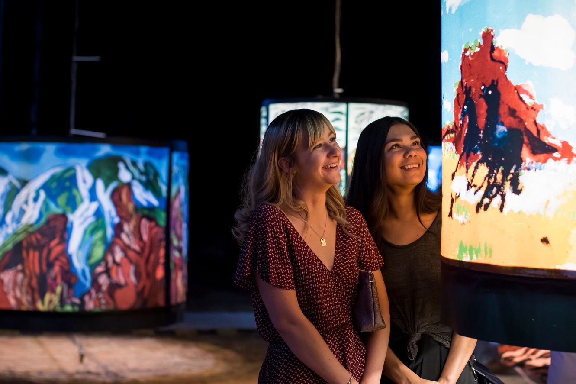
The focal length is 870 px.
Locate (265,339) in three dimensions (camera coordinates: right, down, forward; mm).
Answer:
(-67, 457, 2736)

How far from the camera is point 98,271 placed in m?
10.3

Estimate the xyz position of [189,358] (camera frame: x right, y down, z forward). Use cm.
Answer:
(-97, 165, 882)

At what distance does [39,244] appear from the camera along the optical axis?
10239 mm

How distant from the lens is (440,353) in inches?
118

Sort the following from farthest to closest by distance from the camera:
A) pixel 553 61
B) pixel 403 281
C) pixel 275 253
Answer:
pixel 403 281, pixel 275 253, pixel 553 61

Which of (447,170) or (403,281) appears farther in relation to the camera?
(403,281)

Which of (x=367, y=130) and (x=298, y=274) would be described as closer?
(x=298, y=274)

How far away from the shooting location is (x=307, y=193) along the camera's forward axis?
9.02ft

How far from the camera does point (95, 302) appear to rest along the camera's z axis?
33.7 ft

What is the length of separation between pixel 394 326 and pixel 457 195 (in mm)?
1189

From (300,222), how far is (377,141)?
23.2 inches

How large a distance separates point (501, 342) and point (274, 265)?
0.88 metres

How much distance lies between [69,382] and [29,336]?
2.80 meters

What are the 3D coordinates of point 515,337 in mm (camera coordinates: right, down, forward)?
(478, 307, 1826)

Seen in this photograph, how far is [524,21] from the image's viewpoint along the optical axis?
1796mm

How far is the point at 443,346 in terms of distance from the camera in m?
3.01

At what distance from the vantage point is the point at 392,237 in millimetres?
3147

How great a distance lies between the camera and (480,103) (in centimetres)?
189

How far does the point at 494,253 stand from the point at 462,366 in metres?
1.20

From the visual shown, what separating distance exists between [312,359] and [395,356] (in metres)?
0.51

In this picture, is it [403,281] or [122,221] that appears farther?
[122,221]

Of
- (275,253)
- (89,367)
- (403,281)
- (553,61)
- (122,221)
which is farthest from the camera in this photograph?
(122,221)
